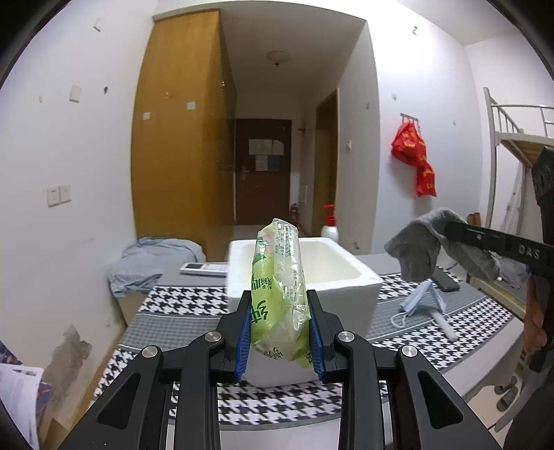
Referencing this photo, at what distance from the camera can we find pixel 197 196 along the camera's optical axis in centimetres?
141.8

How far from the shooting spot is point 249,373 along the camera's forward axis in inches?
9.10

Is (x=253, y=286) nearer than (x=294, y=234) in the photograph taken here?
Yes

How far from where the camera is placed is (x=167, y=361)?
6.6 cm

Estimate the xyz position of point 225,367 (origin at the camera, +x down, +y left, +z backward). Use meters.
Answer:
(0.047, 0.020, -0.067)

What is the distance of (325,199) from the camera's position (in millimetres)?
2954

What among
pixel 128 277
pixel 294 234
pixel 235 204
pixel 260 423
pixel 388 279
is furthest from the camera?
pixel 235 204

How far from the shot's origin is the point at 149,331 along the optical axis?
0.334 metres

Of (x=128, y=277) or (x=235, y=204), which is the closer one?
(x=128, y=277)

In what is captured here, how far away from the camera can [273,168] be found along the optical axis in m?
3.864

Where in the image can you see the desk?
(450, 346)

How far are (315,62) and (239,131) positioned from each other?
6.467 feet

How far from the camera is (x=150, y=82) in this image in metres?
1.069

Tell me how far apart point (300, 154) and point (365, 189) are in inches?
96.21

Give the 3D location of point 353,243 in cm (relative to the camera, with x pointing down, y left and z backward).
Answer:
(2.0, -69.6, -189.9)

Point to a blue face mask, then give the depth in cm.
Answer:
[413,296], 39.8 cm

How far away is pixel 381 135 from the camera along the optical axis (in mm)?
1322

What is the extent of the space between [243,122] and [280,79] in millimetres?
1139

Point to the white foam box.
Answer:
[346, 277]

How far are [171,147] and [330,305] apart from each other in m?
1.527
